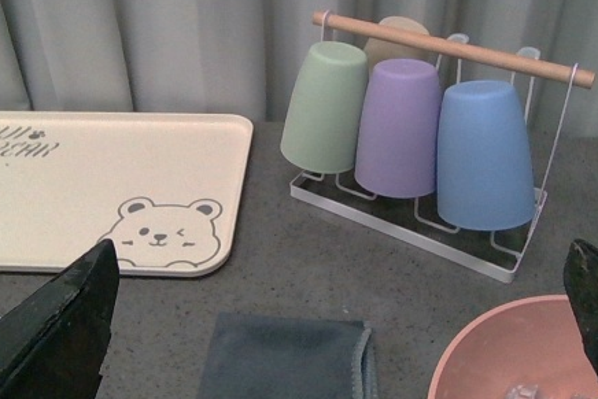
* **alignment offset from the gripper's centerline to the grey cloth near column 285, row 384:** 0.9 centimeters to the left and 27.1 centimeters down
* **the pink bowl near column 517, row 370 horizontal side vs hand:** Right
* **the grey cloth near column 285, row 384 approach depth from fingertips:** 16.3 centimeters
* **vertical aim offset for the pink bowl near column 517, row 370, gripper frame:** 22.5 centimeters down
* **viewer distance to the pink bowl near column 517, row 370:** 33.4 centimeters
